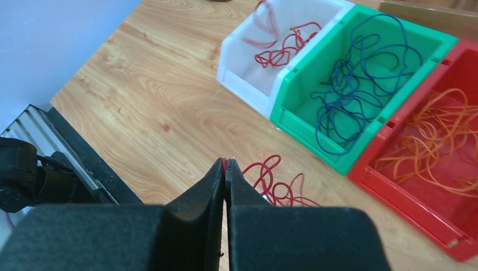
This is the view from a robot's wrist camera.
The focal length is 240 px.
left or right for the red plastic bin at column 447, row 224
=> Should be right.
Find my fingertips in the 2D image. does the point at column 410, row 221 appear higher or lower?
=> The point at column 410, row 221 is lower in the 2D image.
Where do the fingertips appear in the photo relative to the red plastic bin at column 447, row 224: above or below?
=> In the photo, the fingertips are above the red plastic bin at column 447, row 224.
